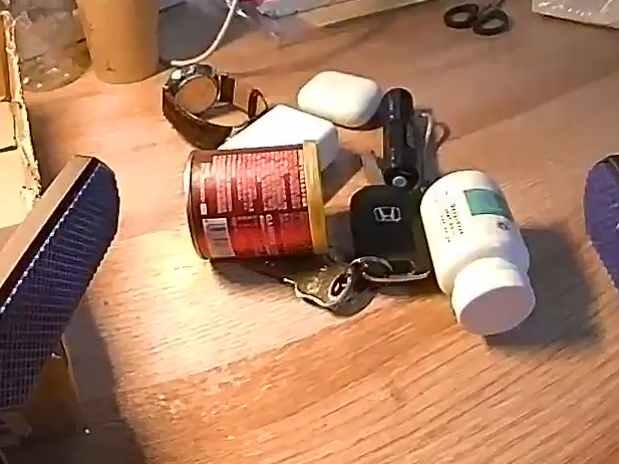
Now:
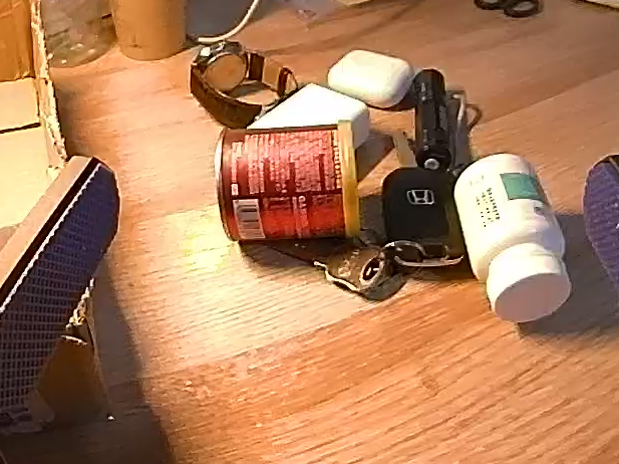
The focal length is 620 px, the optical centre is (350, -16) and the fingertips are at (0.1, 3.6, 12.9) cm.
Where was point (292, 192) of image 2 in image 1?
[259, 211]
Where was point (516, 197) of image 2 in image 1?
[479, 213]
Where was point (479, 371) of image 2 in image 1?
[445, 383]
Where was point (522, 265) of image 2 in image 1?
[486, 279]
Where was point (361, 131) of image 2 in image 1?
[329, 150]
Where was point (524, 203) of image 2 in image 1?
[487, 218]
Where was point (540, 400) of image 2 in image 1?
[506, 411]
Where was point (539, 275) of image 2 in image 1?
[503, 288]
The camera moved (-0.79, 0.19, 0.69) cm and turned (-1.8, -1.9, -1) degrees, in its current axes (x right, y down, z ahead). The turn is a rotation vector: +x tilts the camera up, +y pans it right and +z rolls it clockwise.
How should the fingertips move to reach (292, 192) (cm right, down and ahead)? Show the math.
In image 1: (259, 211)
Lens distortion: too large to triangulate
Depth by eye ≈ 25.5 cm
Right of the camera ≈ -2.5 cm
Down from the camera ≈ 8.9 cm
Offset = (right, down, depth) − fingertips = (-2.5, 8.9, 25.5) − (0.1, 3.6, 12.9) = (-2.6, 5.3, 12.6) cm
Between the fingers? no
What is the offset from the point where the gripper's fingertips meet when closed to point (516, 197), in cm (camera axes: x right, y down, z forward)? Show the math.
In image 1: (479, 213)
Lens distortion: too large to triangulate
Depth by eye ≈ 25.2 cm
Right of the camera ≈ 7.2 cm
Down from the camera ≈ 9.3 cm
Offset = (right, down, depth) − fingertips = (7.2, 9.3, 25.2) − (0.1, 3.6, 12.9) = (7.1, 5.7, 12.3) cm
Between the fingers? no
